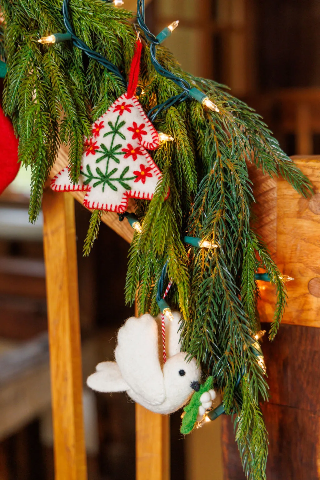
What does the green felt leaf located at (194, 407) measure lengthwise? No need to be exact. approximately 59 millimetres
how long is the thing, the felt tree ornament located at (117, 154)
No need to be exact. approximately 163 millimetres
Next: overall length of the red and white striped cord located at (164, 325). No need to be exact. approximately 83 millimetres
